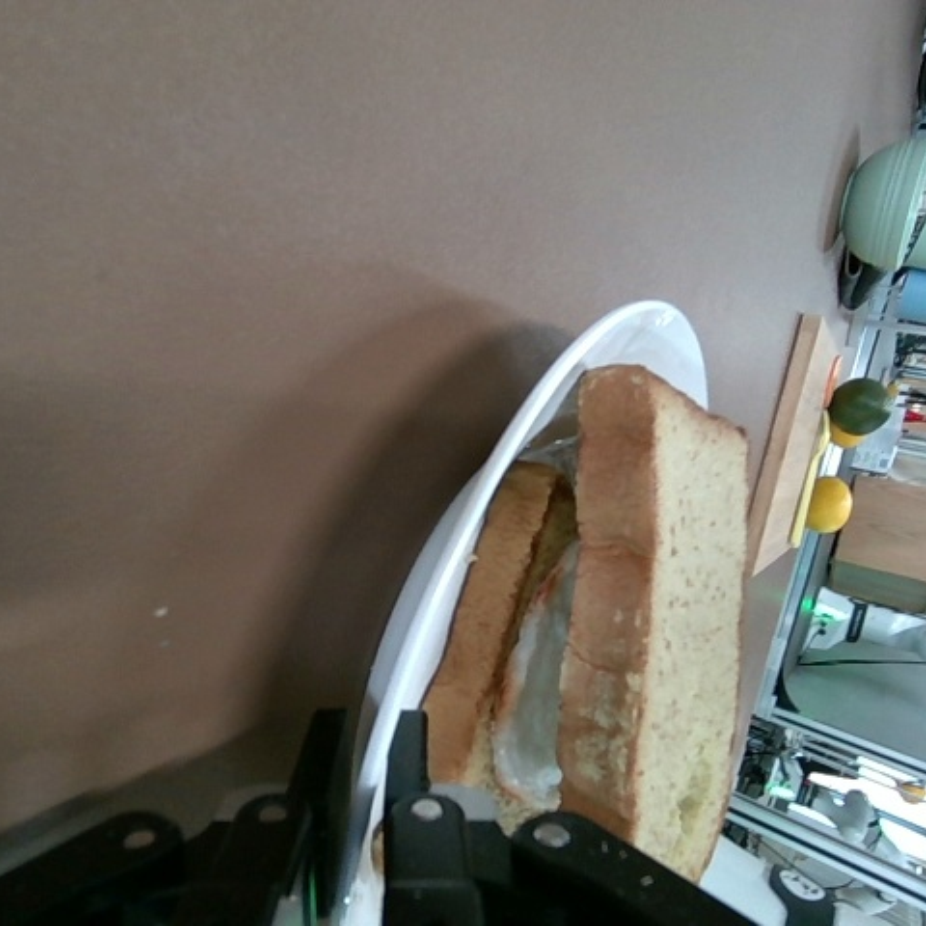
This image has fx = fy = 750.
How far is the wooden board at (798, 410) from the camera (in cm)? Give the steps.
Real size ≈ 23.9 cm
Opposite edges: (760, 569), (821, 318)
Size in the image = √((821 − 760)² + (569 − 318)²) = 258 px
Distance = focal length × real size / size in the image = 750 × 23.9 / 258 = 69.5 cm
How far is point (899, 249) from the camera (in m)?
0.69
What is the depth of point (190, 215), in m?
0.11
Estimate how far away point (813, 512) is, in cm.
98.5
